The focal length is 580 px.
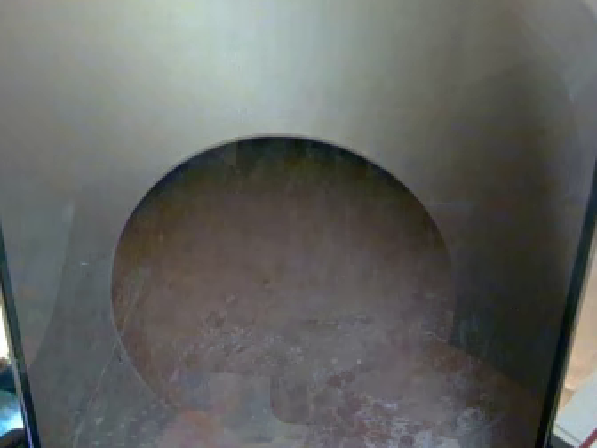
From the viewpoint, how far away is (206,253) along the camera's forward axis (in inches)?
2.90

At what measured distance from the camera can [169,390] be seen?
0.260 feet

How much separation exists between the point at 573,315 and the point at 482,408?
0.70 inches

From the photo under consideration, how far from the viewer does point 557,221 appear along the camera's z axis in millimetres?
72

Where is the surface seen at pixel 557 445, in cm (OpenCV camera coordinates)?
(3.9, 3.3, 8.5)

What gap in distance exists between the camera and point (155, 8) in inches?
2.56

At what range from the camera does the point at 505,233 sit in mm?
73

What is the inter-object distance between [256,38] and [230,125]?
0.010 meters

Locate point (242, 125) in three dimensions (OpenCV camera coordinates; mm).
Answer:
(-7, -12, 69)

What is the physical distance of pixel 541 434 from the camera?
8.2 cm

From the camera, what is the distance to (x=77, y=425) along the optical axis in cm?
8.1

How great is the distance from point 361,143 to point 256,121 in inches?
0.50

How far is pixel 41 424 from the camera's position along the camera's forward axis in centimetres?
8.1

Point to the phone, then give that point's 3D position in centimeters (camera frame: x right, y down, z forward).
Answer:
[281,205], at (-0.2, -0.2, 7.2)
